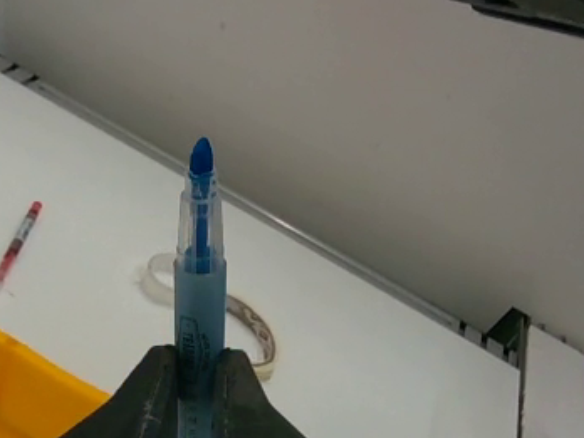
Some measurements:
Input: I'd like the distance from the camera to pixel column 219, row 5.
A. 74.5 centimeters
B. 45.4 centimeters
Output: A
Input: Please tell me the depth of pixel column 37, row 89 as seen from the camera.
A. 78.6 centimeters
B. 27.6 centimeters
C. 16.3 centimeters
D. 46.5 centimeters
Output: A
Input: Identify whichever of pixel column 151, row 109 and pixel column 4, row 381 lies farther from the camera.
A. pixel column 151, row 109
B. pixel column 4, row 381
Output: A
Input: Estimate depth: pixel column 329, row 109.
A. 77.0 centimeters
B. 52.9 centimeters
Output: A
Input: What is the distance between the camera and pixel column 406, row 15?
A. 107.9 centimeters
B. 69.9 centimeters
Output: B
